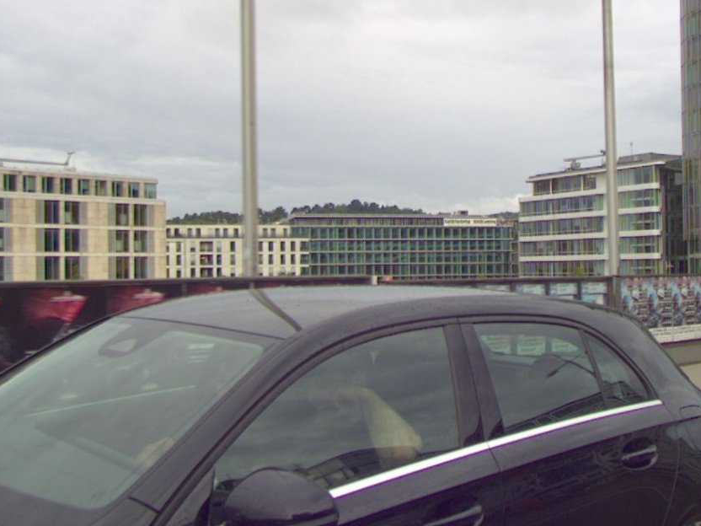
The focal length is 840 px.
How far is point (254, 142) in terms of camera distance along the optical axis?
7.43 metres

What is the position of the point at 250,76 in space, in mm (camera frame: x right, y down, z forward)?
(-890, -1599, 7398)

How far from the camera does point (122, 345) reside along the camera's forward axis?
3.16 m

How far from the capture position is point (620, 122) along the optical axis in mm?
11171

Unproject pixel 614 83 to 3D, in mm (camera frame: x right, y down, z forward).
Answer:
(3547, -2339, 11201)

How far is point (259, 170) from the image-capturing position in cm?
744

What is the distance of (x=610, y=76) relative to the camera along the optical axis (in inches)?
438

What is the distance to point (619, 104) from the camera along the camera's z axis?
11.2 meters

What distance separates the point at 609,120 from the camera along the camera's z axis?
11.2 meters

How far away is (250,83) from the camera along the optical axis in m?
7.38

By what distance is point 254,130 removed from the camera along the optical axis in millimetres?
7436
